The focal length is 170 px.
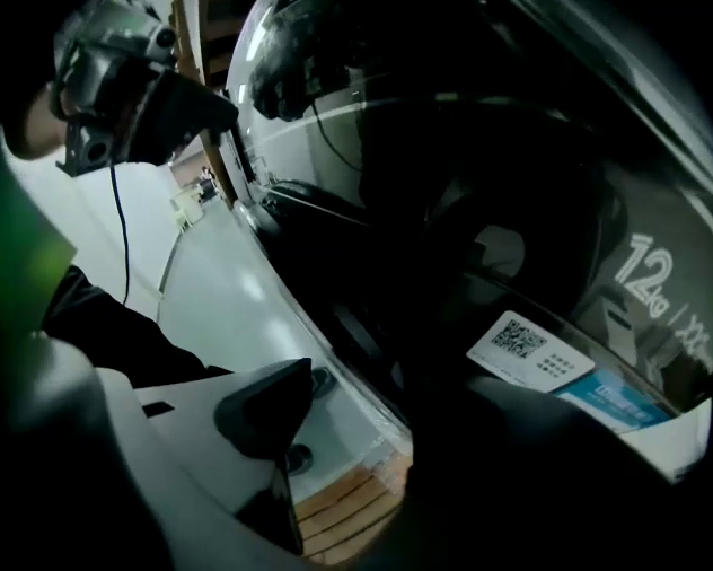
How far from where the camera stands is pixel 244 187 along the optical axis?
0.637 m

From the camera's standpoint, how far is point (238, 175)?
0.599 m

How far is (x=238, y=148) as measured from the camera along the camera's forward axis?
47.1cm

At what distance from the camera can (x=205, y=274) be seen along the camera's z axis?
1.315m

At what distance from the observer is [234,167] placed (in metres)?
0.578

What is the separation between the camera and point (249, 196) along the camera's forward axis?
0.650m

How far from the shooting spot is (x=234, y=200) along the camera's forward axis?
123.6 centimetres

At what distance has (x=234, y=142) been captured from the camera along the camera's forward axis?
1.485 ft
